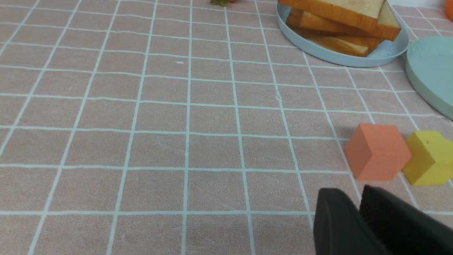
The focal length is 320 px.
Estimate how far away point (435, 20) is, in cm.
56.7
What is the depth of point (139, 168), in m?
0.250
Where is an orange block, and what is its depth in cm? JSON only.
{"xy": [376, 152], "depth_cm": 25.9}
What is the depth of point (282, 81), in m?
0.362
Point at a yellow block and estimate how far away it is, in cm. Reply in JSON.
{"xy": [430, 158], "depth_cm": 26.7}
